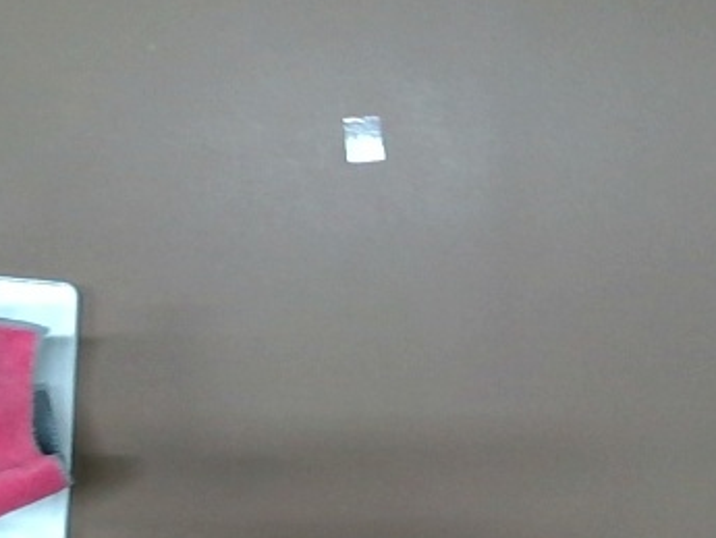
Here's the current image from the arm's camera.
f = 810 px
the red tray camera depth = no red tray visible
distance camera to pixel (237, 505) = 576 mm
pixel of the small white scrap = (364, 142)
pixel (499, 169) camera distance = 578 mm
